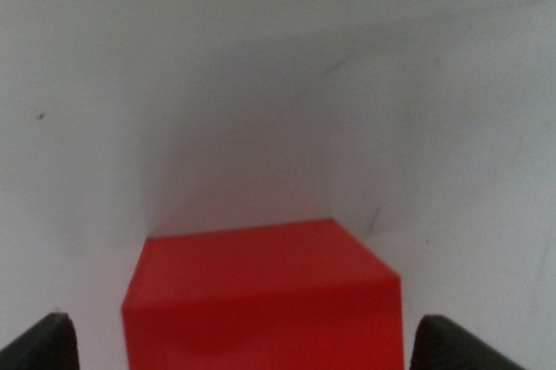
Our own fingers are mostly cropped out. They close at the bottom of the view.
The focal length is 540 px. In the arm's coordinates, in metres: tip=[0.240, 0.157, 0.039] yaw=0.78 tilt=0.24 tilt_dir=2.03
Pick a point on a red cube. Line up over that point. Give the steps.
Red cube: at (264, 324)
Spot straight below the gripper: (238, 365)
Gap right in the image ~ 0.003 m
Gap up in the image ~ 0.014 m
Image right, in the arm's axes = (cos(yaw), sin(yaw)) = (cos(0.78), sin(0.78)) = (0.711, 0.703)
Image up, in the arm's axes = (-sin(yaw), cos(yaw)) = (-0.703, 0.711)
Move = gap right * image right + gap up * image up = 0.003 * (0.711, 0.703) + 0.014 * (-0.703, 0.711) = (-0.008, 0.012) m
New position = tip + move = (0.240, 0.157) + (-0.008, 0.012) = (0.232, 0.169) m
Distance to move = sqrt((-0.008)**2 + 0.012**2) = 0.014 m
Lined up before moving (within 0.02 m)? 0.014 < 0.02, so yes
